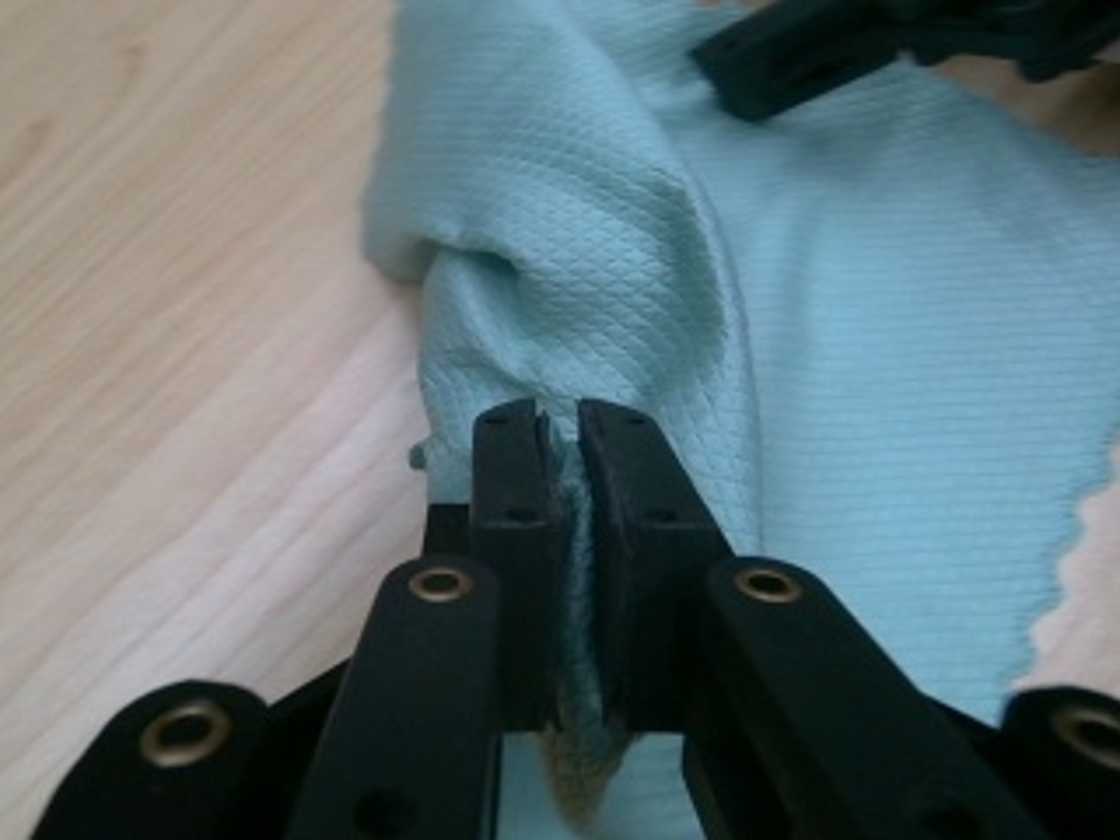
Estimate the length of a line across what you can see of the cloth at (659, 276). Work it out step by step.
Real span ~ 17.3 cm
Edge pixels: (375, 163), (1109, 457)
Apparent span = sqrt((1109 - 375)**2 + (457 - 163)**2) = 791 px
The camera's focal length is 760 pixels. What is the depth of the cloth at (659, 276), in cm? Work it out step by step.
Distance = focal length * real span / apparent span = 760 * 17.3 / 791 = 16.6 cm
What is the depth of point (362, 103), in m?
0.198
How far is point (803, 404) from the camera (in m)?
0.162
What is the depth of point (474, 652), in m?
0.062
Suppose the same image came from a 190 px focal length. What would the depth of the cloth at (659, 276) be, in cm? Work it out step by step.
Distance = focal length * real span / apparent span = 190 * 17.3 / 791 = 4.2 cm
